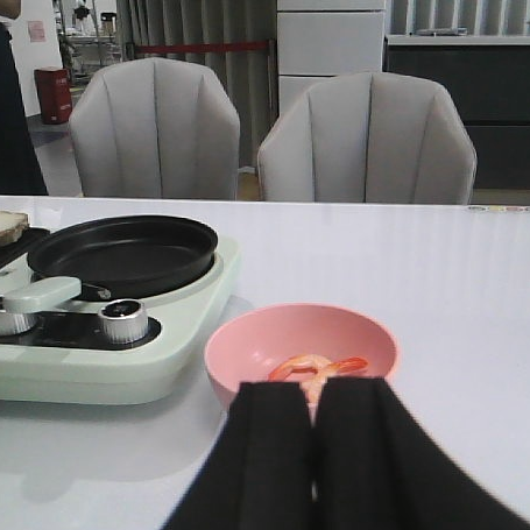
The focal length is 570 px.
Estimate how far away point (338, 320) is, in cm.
44.4
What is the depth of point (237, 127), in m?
1.69
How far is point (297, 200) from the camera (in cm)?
132.4
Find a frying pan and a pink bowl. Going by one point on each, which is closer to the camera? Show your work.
Frying pan: pixel (133, 256), depth ≈ 55.4 cm
Pink bowl: pixel (265, 337), depth ≈ 44.0 cm
Comparison: 44.0 < 55.4
Closer to the camera: pink bowl
